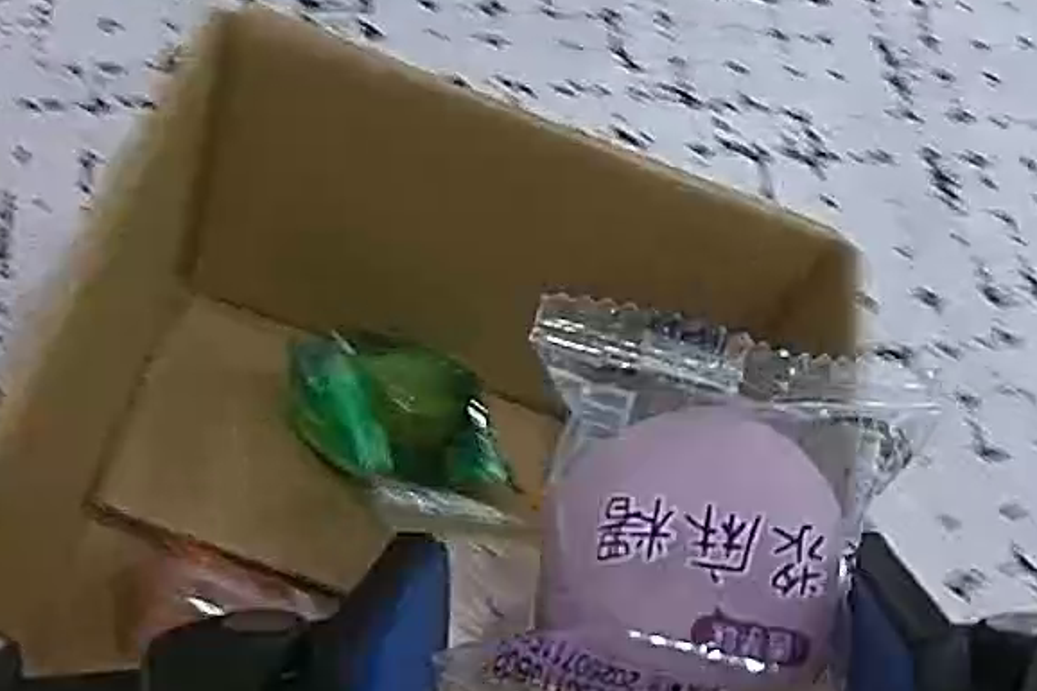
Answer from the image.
Compared with the round purple cake, the green wrapped snack is, in distance from the camera, farther.
Relative to the open cardboard box at (370, 162), the round purple cake at (702, 548) is, in the camera's directions, 67 millimetres to the right, 49 millimetres down and 158 millimetres back.
Looking at the image, the open cardboard box at (370, 162) is positioned relative to the green wrapped snack in this vertical direction: up.
The photo shows the green wrapped snack, relative to the round purple cake, on the left.
